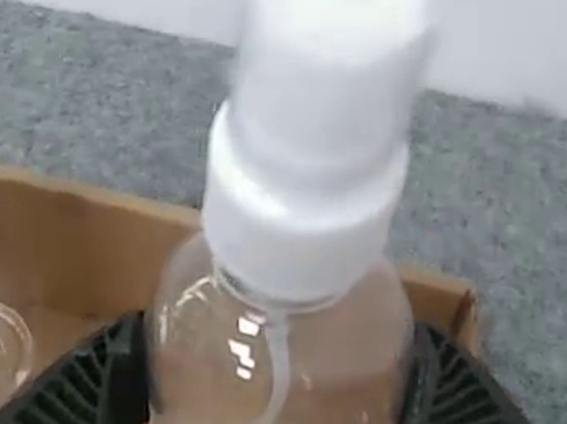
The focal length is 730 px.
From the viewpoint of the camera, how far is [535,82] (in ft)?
1.255

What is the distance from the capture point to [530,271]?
0.322 m

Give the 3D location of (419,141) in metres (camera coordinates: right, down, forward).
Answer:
(0.069, -0.036, 0.379)

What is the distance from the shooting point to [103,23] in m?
0.428

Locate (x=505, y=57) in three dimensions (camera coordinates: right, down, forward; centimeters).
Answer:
(11.3, -7.8, 37.7)

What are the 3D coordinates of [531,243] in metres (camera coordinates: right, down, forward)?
(0.109, 0.014, 0.330)

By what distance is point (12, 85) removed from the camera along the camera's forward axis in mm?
400

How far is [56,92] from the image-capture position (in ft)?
1.307

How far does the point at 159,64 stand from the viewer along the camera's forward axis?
41.3cm

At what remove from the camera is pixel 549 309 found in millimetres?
309

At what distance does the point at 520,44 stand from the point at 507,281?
0.126m

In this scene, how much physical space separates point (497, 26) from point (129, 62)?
0.651 ft

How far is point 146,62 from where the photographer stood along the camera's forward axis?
16.28 inches

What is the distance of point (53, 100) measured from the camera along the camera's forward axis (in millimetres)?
395
